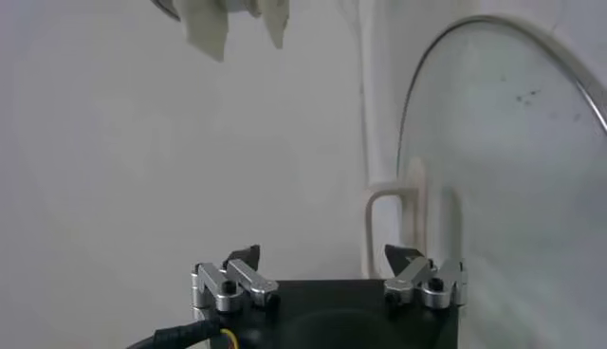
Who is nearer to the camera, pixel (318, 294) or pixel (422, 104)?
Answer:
Weighing pixel (318, 294) against pixel (422, 104) for camera distance, the nearer is pixel (318, 294).
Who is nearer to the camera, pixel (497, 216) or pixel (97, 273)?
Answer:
Weighing pixel (497, 216) against pixel (97, 273) for camera distance, the nearer is pixel (497, 216).
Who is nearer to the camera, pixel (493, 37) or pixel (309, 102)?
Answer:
Weighing pixel (493, 37) against pixel (309, 102) for camera distance, the nearer is pixel (493, 37).
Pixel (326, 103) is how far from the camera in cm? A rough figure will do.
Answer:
Looking through the camera, pixel (326, 103) is about 60 centimetres away.
